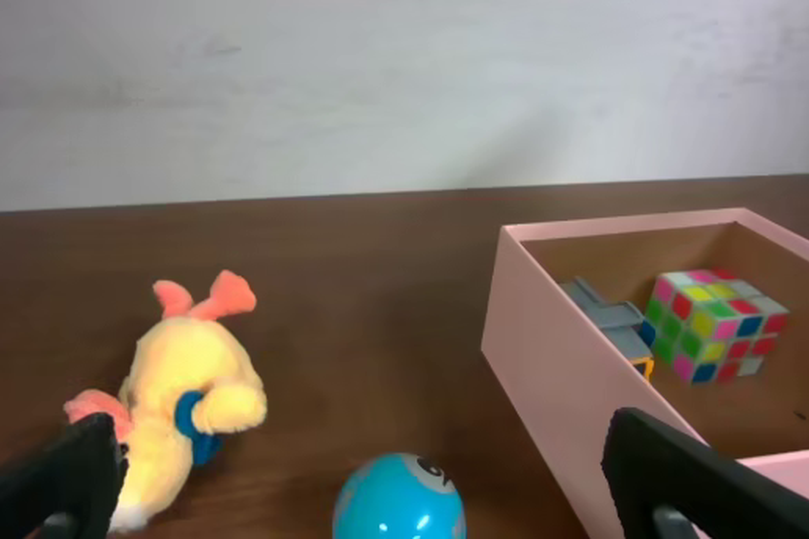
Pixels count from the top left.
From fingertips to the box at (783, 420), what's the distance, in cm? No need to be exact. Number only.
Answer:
36
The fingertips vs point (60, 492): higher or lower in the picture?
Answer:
higher
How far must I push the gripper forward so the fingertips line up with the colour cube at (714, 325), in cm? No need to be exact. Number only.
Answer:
21
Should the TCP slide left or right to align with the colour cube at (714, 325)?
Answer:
right
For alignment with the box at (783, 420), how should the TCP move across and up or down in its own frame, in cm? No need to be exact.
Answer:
right: 27, down: 17
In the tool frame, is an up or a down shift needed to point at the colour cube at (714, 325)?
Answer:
down
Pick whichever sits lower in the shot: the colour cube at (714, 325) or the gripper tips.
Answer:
the gripper tips
